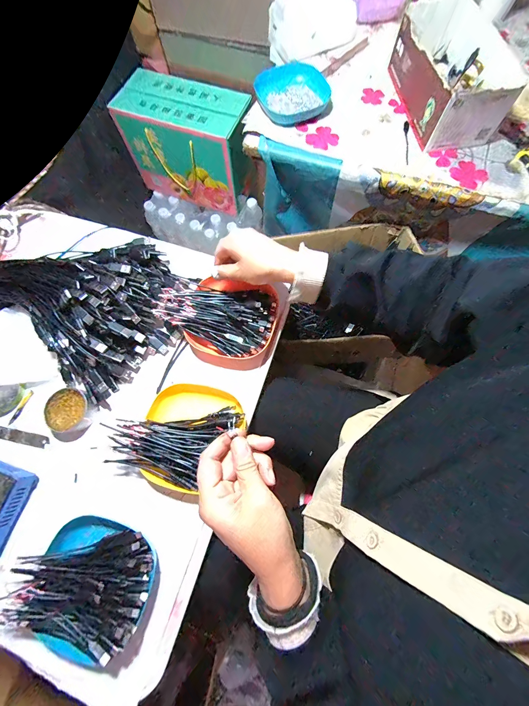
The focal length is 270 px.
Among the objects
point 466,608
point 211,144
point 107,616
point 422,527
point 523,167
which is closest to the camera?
point 466,608

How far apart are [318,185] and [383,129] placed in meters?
0.15

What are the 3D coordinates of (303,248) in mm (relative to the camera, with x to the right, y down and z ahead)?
(50, -135, 356)

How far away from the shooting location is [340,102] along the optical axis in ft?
1.83

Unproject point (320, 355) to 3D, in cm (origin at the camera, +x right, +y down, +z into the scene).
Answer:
(11.4, 0.4, 55.2)

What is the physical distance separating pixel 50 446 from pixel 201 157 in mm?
726

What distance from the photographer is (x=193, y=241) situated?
91.9 cm

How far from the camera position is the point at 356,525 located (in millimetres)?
261

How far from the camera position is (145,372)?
1.436 feet

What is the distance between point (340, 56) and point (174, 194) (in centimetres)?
55.3

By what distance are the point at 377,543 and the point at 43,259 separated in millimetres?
572

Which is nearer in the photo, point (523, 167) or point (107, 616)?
point (107, 616)

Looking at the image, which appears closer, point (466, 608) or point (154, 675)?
point (466, 608)

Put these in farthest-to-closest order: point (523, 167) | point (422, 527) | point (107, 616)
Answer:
point (523, 167)
point (107, 616)
point (422, 527)

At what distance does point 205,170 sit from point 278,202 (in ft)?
0.81

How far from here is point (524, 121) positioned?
1.764 ft

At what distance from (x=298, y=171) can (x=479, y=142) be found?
1.098 feet

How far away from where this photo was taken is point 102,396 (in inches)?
16.27

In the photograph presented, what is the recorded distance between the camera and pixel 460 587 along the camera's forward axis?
0.17 m

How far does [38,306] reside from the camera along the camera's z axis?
41.0cm

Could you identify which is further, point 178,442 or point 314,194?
point 314,194

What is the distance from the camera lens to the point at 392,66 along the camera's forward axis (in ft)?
1.87

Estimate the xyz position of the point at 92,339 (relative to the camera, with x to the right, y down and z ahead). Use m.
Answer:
(-0.249, -0.019, 0.397)
